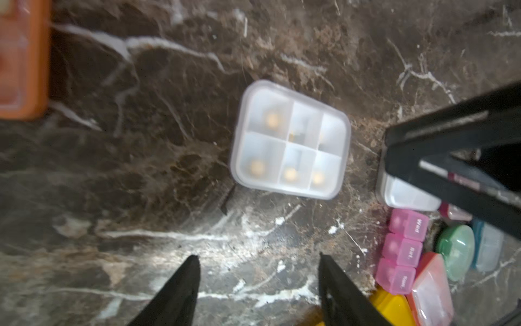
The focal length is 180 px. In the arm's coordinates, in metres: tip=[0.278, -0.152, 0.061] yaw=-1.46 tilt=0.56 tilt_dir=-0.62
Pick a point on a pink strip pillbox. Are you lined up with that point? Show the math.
Pink strip pillbox: pixel (403, 250)
Spot straight below the gripper: (232, 227)
Gap right in the image ≈ 0.182 m
Gap up in the image ≈ -0.045 m
Image right, in the arm's axes = (cos(yaw), sin(yaw)) = (cos(-1.46), sin(-1.46)) = (0.111, -0.994)
Image up, in the arm's axes = (-sin(yaw), cos(yaw)) = (0.994, 0.111)
Move = gap right × image right + gap up × image up = 0.182 × (0.111, -0.994) + (-0.045) × (0.994, 0.111) = (-0.025, -0.186) m
Goal = tip + move = (0.278, -0.152) + (-0.025, -0.186) = (0.253, -0.338) m
Distance to move = √((-0.025)² + (-0.186)²) = 0.188 m
Lined up (within 0.02 m)? 0.188 ≥ 0.02, so no
